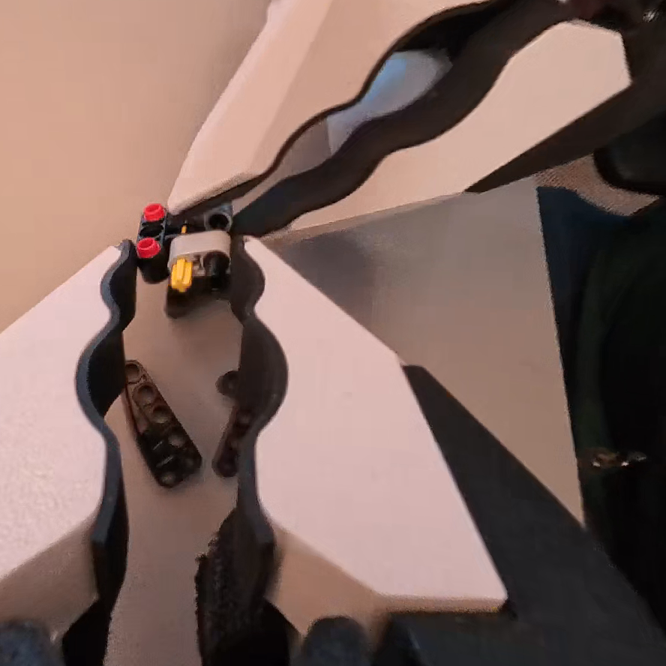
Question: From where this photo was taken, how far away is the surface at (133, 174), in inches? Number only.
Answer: 7.7

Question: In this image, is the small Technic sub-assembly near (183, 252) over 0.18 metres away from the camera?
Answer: Nope

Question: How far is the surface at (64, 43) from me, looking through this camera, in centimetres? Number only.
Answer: 19.3

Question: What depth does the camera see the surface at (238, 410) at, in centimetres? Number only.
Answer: 18.9

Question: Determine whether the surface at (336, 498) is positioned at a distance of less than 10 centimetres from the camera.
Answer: Yep

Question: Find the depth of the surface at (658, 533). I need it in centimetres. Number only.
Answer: 26.8

